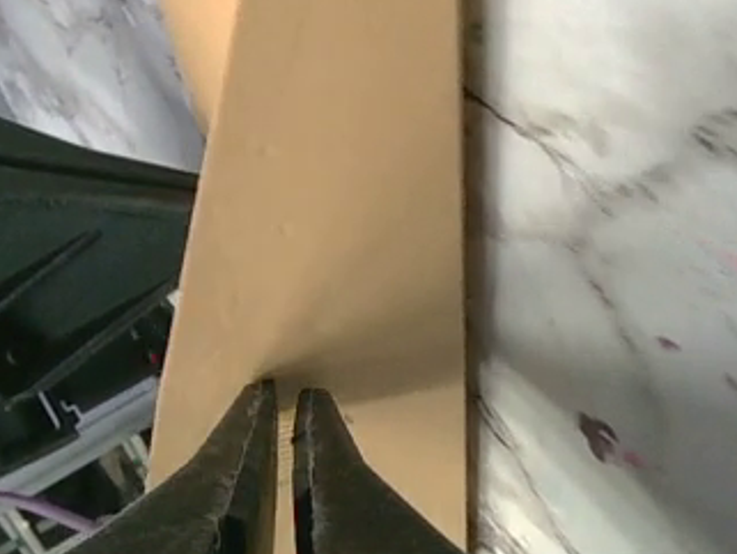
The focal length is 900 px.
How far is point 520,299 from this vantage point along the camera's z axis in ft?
0.425

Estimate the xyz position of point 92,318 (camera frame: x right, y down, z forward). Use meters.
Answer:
(-0.071, 0.011, 0.229)

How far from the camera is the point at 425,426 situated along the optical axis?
157 mm

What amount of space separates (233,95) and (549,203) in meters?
0.040

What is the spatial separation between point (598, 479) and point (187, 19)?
4.85 inches

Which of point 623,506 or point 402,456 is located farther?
point 402,456

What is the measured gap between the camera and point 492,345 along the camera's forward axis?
14.5 centimetres

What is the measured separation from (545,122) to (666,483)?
0.051m

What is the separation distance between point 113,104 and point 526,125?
0.246 m

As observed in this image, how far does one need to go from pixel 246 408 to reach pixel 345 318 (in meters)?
0.020

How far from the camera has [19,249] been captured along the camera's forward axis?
21.4cm

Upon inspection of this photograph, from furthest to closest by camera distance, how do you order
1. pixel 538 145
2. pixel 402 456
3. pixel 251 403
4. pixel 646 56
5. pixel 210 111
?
pixel 210 111, pixel 402 456, pixel 251 403, pixel 538 145, pixel 646 56

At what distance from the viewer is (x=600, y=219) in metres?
0.103

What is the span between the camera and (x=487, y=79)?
0.108 m

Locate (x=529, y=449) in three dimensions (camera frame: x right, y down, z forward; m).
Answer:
(0.027, 0.029, 0.153)

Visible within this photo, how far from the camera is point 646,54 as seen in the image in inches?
3.31

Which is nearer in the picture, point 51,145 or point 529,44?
point 529,44

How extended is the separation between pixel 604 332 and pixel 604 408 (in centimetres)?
1.5

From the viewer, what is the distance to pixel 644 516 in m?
0.130

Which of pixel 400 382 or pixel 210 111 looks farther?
pixel 210 111

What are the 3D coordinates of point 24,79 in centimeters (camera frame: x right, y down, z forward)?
(-20.6, -11.8, 52.9)

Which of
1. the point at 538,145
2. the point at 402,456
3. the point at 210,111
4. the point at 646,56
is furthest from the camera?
the point at 210,111

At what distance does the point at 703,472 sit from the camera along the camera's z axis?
0.363 feet
